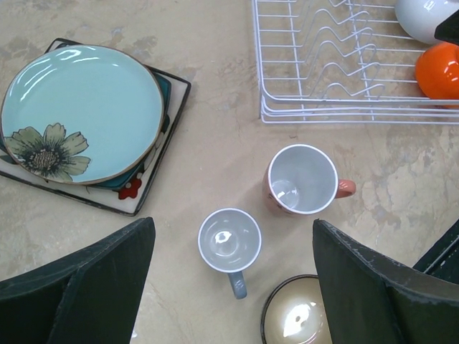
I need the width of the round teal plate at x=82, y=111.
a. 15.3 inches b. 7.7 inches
b.

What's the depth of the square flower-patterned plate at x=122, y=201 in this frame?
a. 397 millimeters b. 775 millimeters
a.

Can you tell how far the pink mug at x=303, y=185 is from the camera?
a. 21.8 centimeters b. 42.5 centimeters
b.

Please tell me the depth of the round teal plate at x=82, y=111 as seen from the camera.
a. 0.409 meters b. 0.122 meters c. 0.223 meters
a.

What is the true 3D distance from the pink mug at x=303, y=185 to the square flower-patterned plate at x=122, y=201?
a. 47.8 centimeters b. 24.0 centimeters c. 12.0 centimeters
b.

